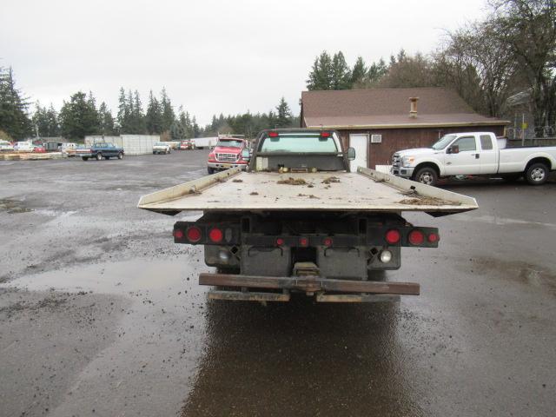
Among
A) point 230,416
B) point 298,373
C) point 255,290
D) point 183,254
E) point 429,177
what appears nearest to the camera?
point 230,416

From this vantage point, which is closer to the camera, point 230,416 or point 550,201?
point 230,416

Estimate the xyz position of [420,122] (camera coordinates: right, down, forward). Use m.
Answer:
(7.78, -4.73, 21.98)

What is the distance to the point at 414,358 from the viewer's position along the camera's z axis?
11.5 ft

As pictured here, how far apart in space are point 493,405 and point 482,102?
30.8 metres

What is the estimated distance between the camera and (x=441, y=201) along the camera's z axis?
11.4 ft

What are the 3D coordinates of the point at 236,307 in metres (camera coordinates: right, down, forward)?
(-0.47, 1.14, 4.61)

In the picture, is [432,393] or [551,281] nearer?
[432,393]

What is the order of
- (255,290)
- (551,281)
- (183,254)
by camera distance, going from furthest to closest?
(183,254) → (551,281) → (255,290)

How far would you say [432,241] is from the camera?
346 centimetres

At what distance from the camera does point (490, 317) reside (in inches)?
170

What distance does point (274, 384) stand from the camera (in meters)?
3.12

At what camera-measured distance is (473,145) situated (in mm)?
14531

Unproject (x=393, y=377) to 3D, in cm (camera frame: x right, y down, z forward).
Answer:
(93, 135, 321)

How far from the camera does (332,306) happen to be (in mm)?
4672

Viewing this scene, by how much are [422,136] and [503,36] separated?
27.6ft

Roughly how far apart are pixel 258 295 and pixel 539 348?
258 cm

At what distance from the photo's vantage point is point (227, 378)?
321cm

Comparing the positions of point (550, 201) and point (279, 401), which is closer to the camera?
point (279, 401)

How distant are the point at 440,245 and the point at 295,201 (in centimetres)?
465

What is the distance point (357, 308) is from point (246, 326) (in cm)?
132

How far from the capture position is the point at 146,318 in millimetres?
4293

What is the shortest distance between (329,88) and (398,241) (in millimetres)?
70247
